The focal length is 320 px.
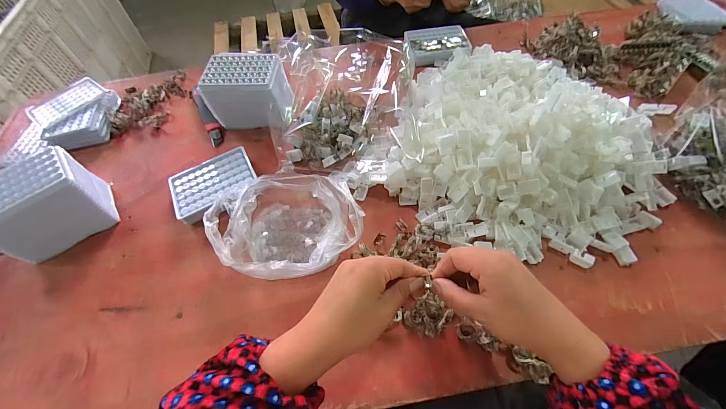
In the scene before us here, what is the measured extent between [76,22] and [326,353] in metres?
1.586

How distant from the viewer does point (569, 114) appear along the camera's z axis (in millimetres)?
465

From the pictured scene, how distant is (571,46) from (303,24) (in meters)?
1.344

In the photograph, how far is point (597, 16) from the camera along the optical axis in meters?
0.743

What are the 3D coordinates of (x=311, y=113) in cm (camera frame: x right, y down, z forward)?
(-8.9, -15.7, 54.7)

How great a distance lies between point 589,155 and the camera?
1.510 feet

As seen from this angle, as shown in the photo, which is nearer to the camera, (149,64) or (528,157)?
(528,157)

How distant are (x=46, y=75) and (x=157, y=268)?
39.35 inches

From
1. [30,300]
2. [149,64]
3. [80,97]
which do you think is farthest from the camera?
[149,64]

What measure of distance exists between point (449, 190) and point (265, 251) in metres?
0.286

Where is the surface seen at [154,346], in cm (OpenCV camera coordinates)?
(-26.7, 18.2, 40.6)

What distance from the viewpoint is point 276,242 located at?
1.559 feet

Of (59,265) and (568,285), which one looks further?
(59,265)

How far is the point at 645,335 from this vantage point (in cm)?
38.3

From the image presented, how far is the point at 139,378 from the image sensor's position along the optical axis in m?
0.385

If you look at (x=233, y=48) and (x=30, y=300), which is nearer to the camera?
(x=30, y=300)

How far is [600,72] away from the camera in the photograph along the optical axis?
2.055 ft

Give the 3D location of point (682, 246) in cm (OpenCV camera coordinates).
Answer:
(44.2, 5.8, 43.8)

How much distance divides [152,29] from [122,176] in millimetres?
1753

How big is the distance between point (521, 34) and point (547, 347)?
2.305 ft

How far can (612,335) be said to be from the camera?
0.387 metres

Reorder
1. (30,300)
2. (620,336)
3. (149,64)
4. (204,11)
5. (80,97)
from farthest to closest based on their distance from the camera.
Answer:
(204,11), (149,64), (80,97), (30,300), (620,336)

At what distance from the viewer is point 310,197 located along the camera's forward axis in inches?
20.40
